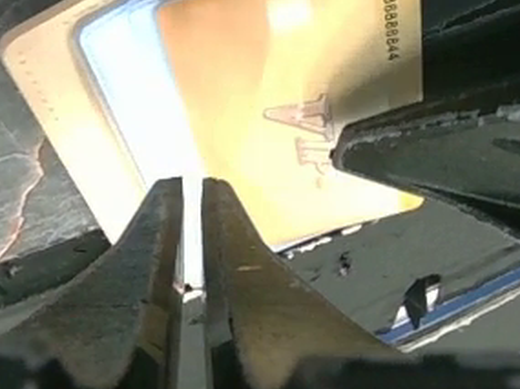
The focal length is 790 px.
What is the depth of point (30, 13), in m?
0.160
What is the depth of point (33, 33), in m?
0.161
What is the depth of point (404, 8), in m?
0.163
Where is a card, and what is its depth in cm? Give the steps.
Location: (294, 44)
Endpoints: (192, 132), (419, 70)
Span in the image = sqrt((419 - 192)^2 + (132 - 70)^2) = 235 px
True span ≈ 5.1 cm
Distance from the camera = focal length * true span / span in the image = 790 * 5.1 / 235 = 17.1 cm
